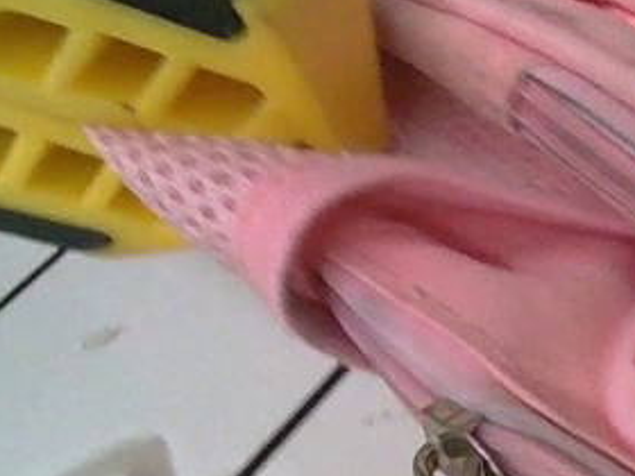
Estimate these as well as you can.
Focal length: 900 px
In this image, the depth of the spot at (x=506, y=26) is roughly 12.0 cm.
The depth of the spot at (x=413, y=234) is 10.2 cm.
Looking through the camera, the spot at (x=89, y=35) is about 10.6 cm away.
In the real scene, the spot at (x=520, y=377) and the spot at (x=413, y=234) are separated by 2.3 cm, point to point.
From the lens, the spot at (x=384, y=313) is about 9.6 cm away.
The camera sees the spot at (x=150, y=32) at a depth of 10.6 cm.
